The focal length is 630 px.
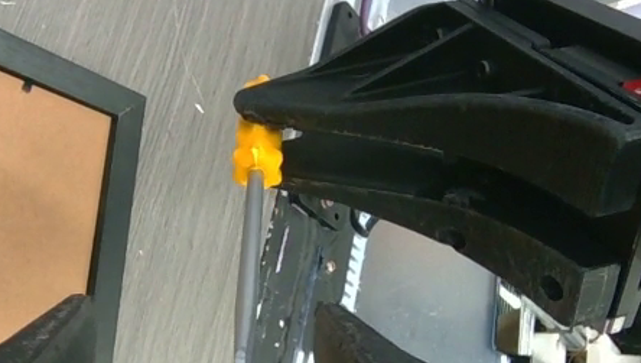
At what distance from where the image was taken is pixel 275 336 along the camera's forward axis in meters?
0.462

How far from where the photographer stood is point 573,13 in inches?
7.53

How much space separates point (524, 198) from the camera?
192mm

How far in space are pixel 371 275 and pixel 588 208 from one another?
1.417 feet

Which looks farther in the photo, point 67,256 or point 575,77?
point 67,256

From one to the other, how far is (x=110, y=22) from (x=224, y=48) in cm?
10.1

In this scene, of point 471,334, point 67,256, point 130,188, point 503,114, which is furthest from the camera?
point 471,334

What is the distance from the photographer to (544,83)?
0.178 m

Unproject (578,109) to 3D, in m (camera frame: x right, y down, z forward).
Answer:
(0.058, -0.016, 0.158)

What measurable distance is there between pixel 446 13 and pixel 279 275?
0.971ft

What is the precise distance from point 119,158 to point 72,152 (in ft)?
0.091

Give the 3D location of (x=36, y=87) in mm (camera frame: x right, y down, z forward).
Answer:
(-142, -48, 299)

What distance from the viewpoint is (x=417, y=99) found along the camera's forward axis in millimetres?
186

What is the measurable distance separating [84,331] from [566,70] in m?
0.135

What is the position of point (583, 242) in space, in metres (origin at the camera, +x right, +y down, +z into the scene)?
(0.068, 0.016, 0.176)

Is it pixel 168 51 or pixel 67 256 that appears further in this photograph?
pixel 168 51

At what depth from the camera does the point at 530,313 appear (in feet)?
3.001

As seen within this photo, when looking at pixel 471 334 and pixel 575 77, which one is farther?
pixel 471 334

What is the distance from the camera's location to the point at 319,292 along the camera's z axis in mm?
511

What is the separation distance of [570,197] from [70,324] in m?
0.120

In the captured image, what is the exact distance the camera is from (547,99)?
0.581ft

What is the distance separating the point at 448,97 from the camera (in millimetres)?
181

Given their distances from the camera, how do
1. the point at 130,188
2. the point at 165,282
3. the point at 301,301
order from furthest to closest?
the point at 301,301 → the point at 165,282 → the point at 130,188
